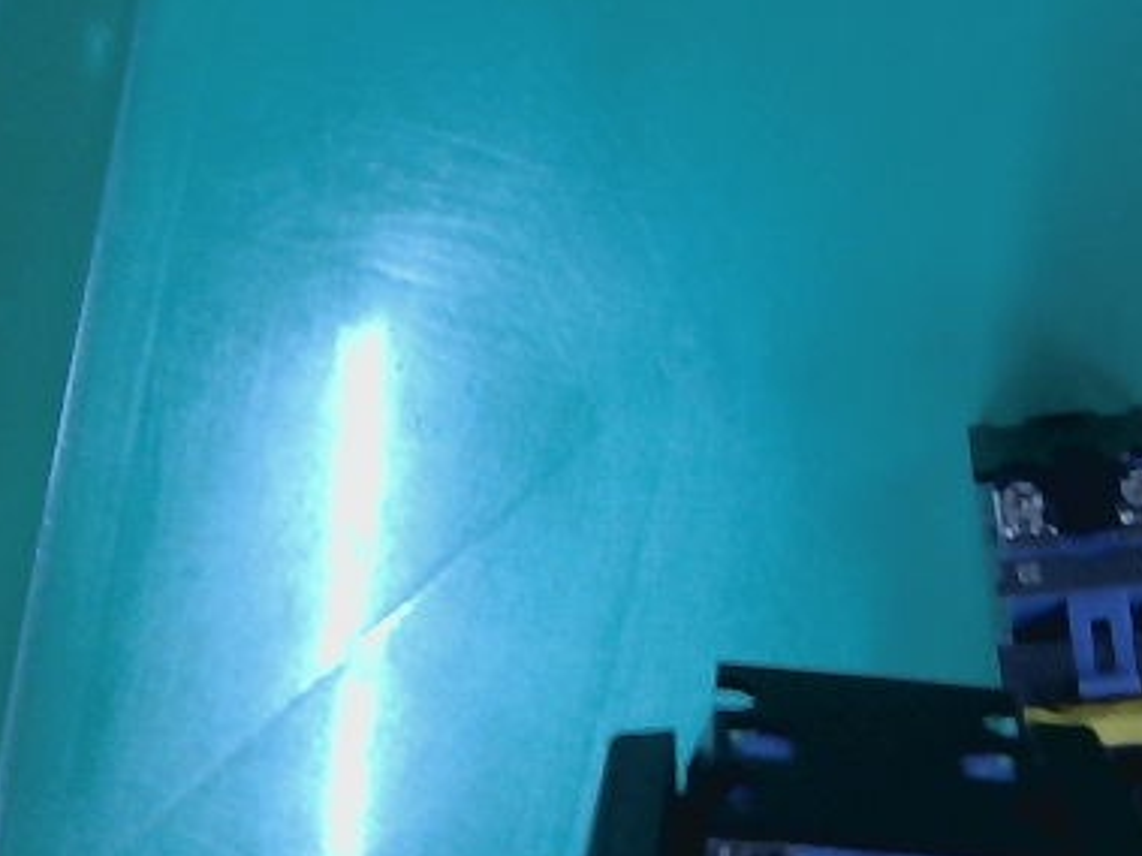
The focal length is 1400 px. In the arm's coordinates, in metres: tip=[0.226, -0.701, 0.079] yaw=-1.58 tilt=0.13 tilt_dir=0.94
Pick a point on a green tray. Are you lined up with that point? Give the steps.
Green tray: at (564, 67)
Where the gripper would land: (850, 812)
Gap right in the picture ≈ -0.048 m
Gap up in the picture ≈ 0.096 m
Picture right, in the arm's axes = (cos(yaw), sin(yaw)) = (cos(-1.58), sin(-1.58)) = (-0.009, -1.000)
Picture up, in the arm's axes = (-sin(yaw), cos(yaw)) = (1.000, -0.009)
Move = gap right · picture right + gap up · picture up = -0.048 · (-0.009, -1.000) + 0.096 · (1.000, -0.009) = (0.096, 0.047) m
Goal = tip + move = (0.226, -0.701) + (0.096, 0.047) = (0.322, -0.654) m
Distance to move = √(0.096² + 0.047²) = 0.107 m
Lined up (within 0.02 m)? 0.107 ≥ 0.02, so no
